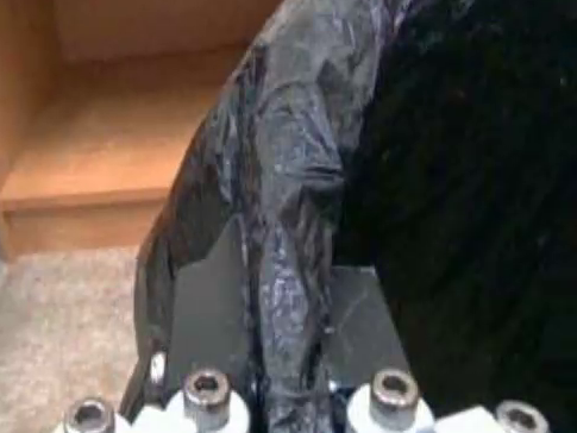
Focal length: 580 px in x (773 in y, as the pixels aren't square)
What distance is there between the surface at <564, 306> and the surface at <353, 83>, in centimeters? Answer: They're about 14.5 centimeters apart.
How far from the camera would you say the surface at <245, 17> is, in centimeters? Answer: Around 87.8 centimeters.
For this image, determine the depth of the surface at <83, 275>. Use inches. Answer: The surface at <83, 275> sits about 25.4 inches away.
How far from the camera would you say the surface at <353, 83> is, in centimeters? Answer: I'd say 12.8 centimeters.
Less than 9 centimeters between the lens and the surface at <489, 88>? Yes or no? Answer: No.
